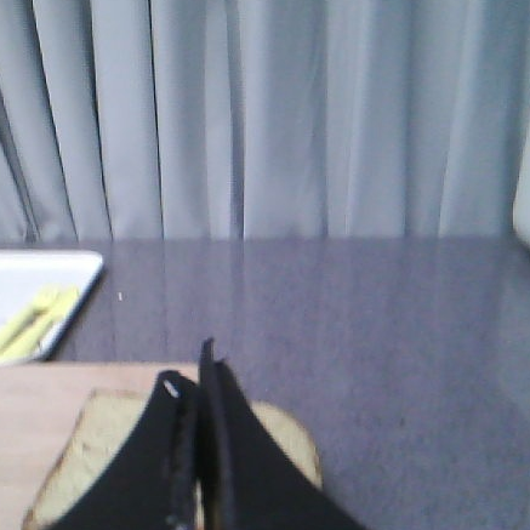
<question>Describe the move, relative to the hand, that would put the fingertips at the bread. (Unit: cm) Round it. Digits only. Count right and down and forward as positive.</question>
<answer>-5, +15, +20</answer>
